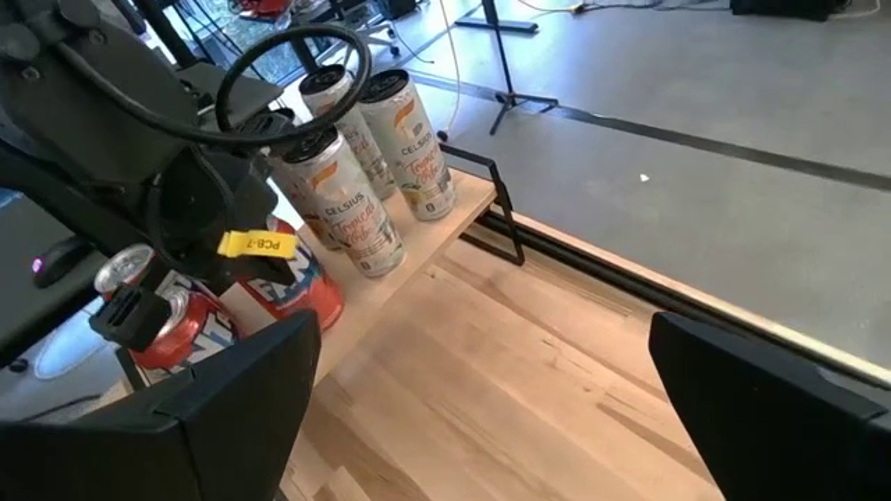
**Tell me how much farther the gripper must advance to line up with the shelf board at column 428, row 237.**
0.372 m

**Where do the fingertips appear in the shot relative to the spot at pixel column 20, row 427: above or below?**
above

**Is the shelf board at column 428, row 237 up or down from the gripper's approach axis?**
down

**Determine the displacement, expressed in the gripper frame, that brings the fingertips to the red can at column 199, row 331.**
left by 0.205 m, down by 0.122 m, forward by 0.204 m

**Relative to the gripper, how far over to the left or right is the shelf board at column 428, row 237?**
left by 0.039 m

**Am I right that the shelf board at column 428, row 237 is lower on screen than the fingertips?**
no

